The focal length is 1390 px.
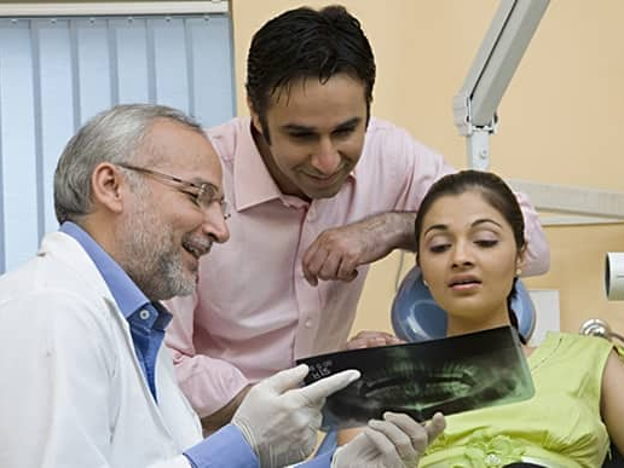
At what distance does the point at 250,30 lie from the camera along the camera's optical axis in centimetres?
355

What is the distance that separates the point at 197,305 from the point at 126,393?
0.70 meters

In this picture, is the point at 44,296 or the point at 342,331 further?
the point at 342,331

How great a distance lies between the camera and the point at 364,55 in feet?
6.96

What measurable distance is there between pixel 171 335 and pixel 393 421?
2.13ft

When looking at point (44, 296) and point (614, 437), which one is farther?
point (614, 437)

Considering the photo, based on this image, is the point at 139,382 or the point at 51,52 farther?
the point at 51,52

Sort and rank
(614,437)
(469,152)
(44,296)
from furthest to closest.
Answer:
1. (469,152)
2. (614,437)
3. (44,296)

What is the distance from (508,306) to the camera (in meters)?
2.23

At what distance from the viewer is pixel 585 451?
2005mm

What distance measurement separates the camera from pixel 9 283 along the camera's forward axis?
1592 mm

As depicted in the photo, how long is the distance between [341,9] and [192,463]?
35.9 inches

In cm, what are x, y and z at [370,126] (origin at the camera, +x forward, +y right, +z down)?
(239, 10, -19)

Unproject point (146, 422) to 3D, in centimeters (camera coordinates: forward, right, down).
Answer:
(164, -19, 22)

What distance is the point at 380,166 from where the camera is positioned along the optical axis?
2346mm

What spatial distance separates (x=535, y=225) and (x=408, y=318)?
265 millimetres

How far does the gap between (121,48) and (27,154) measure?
0.37 m

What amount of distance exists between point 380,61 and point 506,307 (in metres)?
1.45

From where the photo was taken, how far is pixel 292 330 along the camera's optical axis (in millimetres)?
2351

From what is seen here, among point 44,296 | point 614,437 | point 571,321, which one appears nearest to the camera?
point 44,296

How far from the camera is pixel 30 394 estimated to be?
147cm

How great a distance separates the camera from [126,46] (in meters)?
3.67

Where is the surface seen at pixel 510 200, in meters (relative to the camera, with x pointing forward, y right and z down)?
(2.20, 0.32, -0.05)
